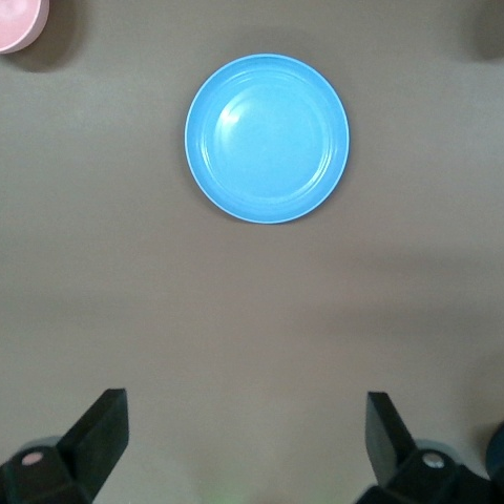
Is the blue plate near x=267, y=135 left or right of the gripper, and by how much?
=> 0.001 meters right
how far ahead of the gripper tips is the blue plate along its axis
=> 0.359 meters
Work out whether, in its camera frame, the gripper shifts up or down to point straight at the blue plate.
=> Up
